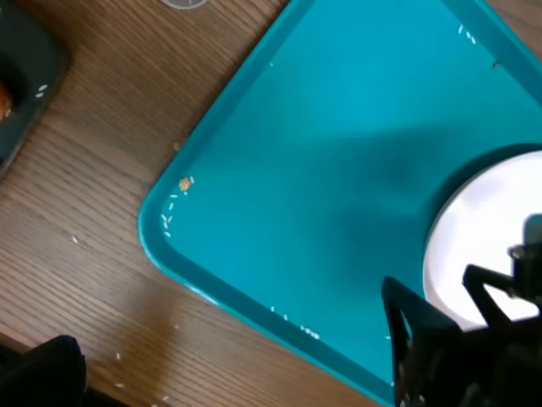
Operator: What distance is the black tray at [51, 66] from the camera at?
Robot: The black tray at [51, 66] sits about 294 millimetres away.
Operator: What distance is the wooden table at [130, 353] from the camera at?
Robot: The wooden table at [130, 353] sits about 381 millimetres away.
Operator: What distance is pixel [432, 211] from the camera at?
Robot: Pixel [432, 211] sits about 357 millimetres away.
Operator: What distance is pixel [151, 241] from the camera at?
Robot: Pixel [151, 241] sits about 338 millimetres away.
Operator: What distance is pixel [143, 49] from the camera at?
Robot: Pixel [143, 49] sits about 302 millimetres away.
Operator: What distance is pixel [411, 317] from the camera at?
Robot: Pixel [411, 317] sits about 229 millimetres away.
